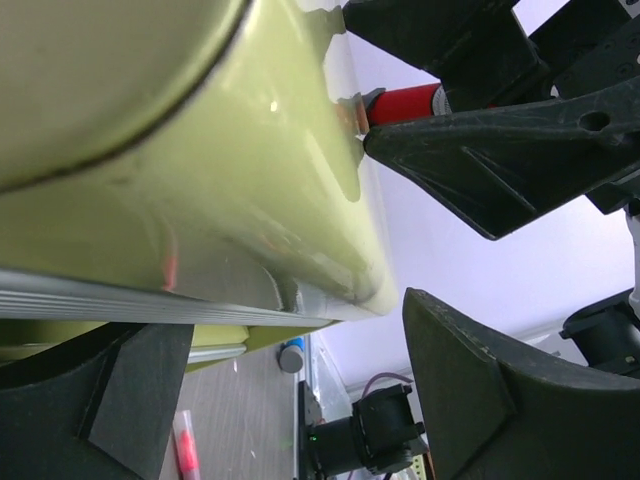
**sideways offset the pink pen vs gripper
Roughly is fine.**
Roughly 0.08 m left for the pink pen.

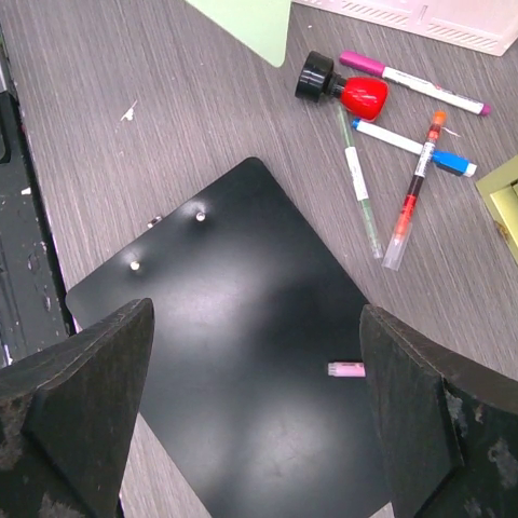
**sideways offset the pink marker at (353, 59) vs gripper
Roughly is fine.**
Roughly 0.08 m right for the pink marker at (353, 59).

